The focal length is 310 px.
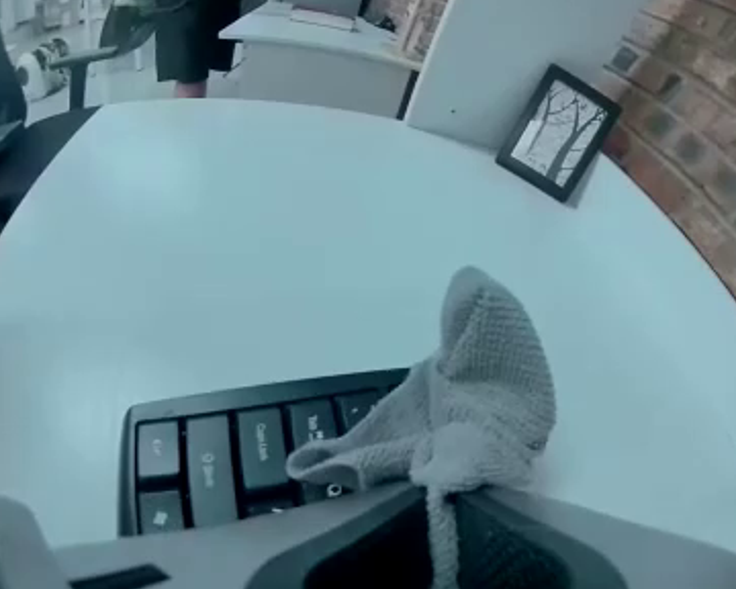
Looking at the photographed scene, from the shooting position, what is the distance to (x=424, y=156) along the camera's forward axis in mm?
335

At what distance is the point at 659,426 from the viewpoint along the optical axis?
0.155m

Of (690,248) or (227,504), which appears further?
(690,248)

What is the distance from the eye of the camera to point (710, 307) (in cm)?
19.5

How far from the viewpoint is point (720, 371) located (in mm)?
177

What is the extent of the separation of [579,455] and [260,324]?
192 millimetres

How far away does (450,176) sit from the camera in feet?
1.039

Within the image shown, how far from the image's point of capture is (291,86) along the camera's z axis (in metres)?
0.809

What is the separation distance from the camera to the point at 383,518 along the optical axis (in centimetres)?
7.4

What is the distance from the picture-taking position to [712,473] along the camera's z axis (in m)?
0.130

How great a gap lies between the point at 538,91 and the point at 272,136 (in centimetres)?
32.6

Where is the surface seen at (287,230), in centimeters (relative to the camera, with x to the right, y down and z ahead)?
(-5.3, -4.2, 20.8)

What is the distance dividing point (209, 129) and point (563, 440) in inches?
15.06

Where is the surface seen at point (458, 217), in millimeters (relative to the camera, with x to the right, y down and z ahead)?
(78, -70, 266)

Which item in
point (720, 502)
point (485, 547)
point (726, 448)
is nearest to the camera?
point (485, 547)

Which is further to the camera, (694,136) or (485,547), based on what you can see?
(694,136)

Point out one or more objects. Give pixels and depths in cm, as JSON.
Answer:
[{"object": "keyboard", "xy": [230, 442], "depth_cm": 10.6}, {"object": "cloth", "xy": [461, 391], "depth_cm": 10.4}]

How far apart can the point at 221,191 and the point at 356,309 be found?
139mm
